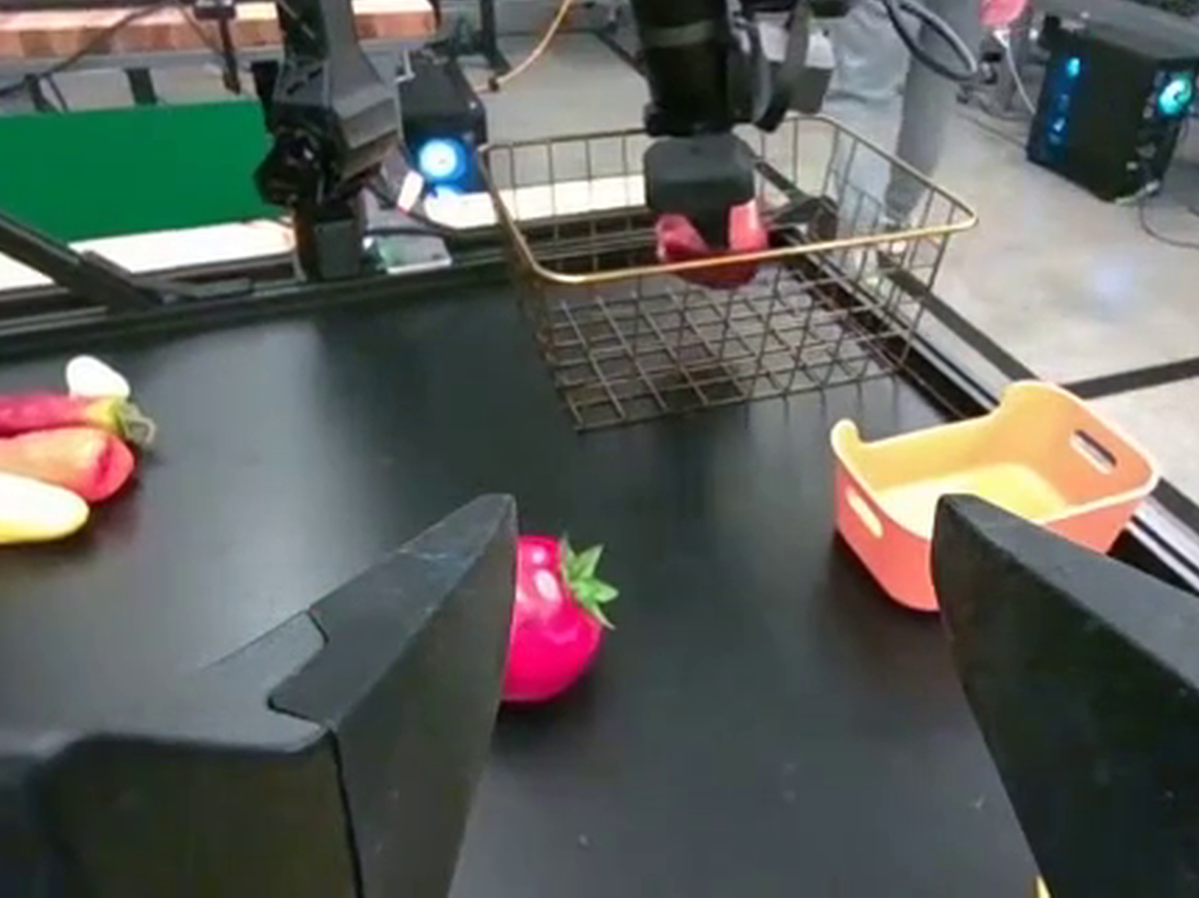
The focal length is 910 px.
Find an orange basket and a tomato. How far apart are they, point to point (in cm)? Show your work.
Orange basket: pixel (1035, 455), depth ≈ 52.3 cm
Tomato: pixel (559, 606), depth ≈ 37.1 cm
Difference across the image ≈ 26.3 cm
Depth difference = 52.3 - 37.1 = 15.2 cm
Straight-line distance = √(difference across the image² + depth difference²) = √(26.3² + 15.2²) = 30.4 cm
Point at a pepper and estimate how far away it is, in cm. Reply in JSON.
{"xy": [12, 414], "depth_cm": 51.3}
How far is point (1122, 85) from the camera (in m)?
2.864
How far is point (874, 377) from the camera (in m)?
0.628
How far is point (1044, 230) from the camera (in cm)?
283.6
